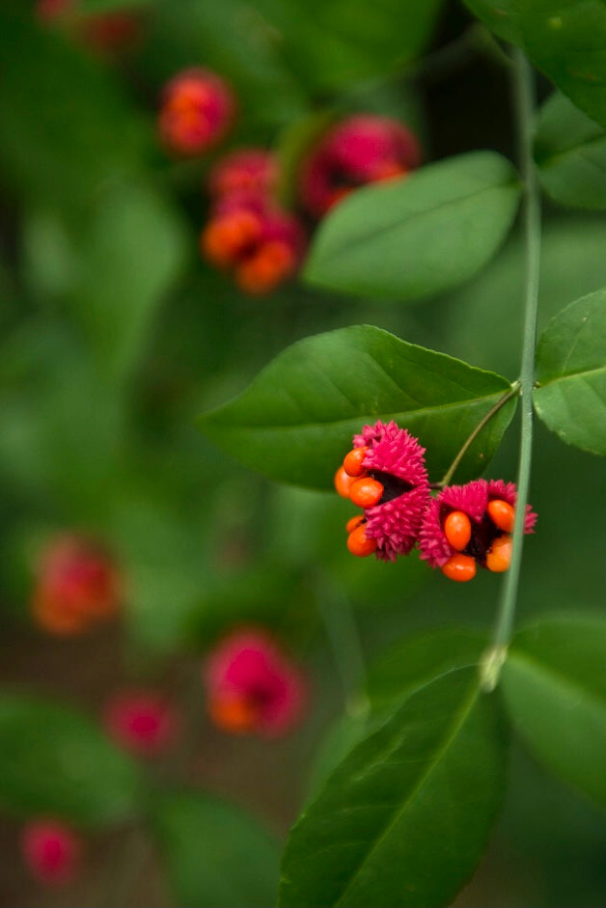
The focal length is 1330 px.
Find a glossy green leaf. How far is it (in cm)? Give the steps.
Pixel: (353, 398)
Endpoints: (200, 421), (512, 400)
Size in pixels = sqrt((512 - 200)**2 + (421 - 400)**2) = 313 px
Real size ~ 4.7 cm
Distance from the camera = focal length * real size / size in pixels = 1330 * 4.7 / 313 = 20.0 cm
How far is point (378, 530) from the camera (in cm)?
18.9
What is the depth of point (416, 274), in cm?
22.3
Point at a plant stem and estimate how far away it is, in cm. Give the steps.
Pixel: (528, 356)
Endpoints: (494, 684), (528, 62)
Size in pixels = sqrt((528 - 494)**2 + (684 - 62)**2) = 623 px
Real size ~ 9.8 cm
Distance from the camera = focal length * real size / size in pixels = 1330 * 9.8 / 623 = 20.9 cm
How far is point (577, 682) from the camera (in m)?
0.207
